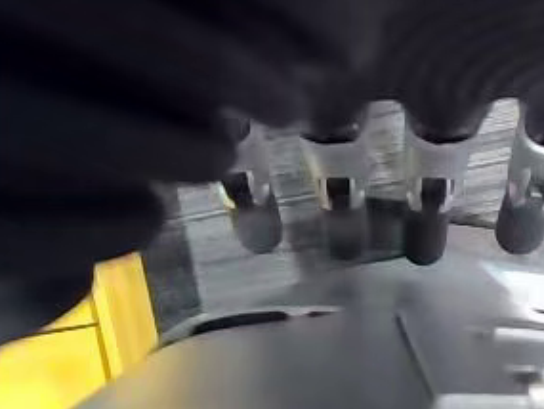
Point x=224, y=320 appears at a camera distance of 14 centimetres.
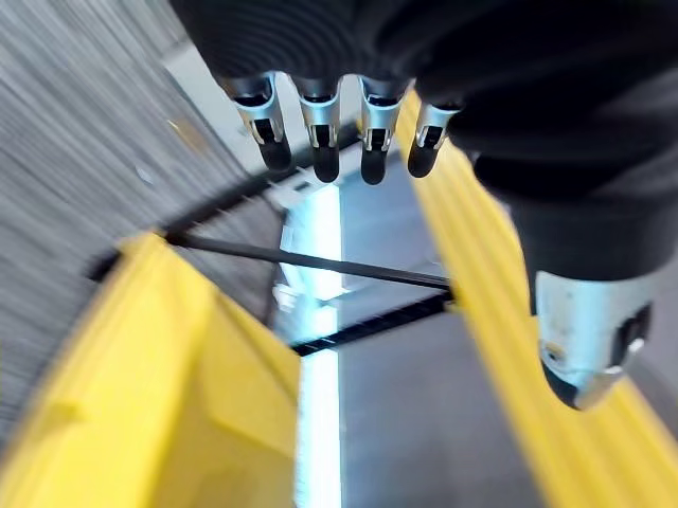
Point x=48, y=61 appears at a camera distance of 91 centimetres.
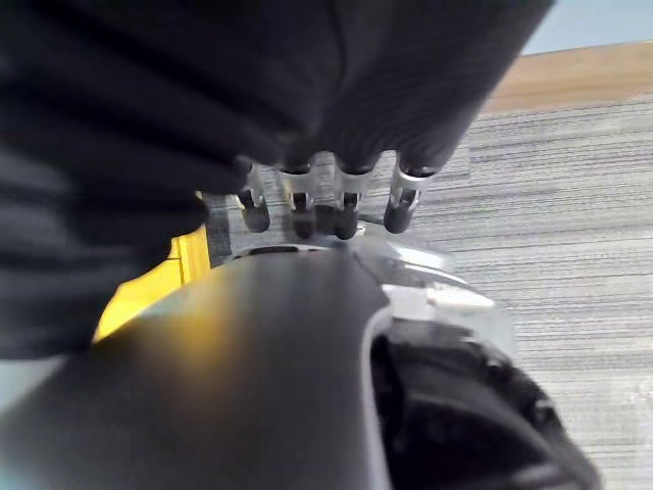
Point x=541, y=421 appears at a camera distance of 7 centimetres.
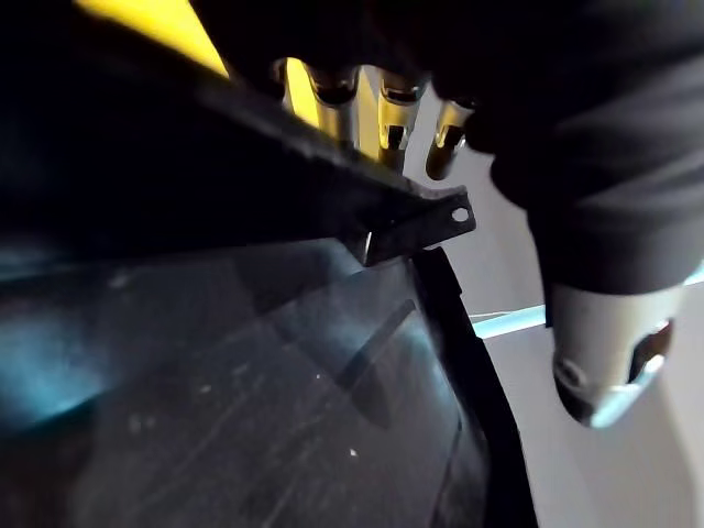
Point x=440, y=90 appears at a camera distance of 6 centimetres.
